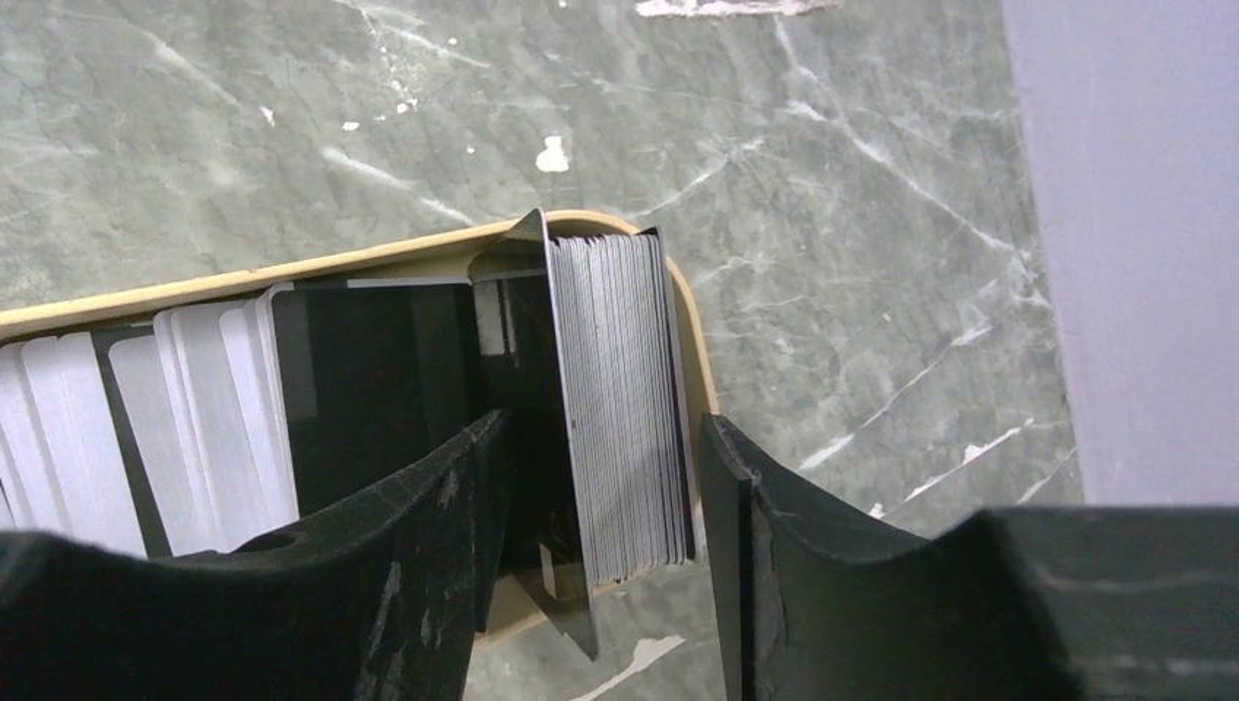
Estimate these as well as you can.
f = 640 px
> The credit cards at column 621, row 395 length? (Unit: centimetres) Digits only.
8.2
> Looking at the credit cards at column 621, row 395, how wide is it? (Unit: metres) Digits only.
0.029
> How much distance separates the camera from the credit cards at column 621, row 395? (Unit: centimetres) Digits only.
15.5
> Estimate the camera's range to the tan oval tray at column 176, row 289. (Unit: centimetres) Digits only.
13.4
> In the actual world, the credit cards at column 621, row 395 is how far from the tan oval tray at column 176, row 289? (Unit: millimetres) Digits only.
100
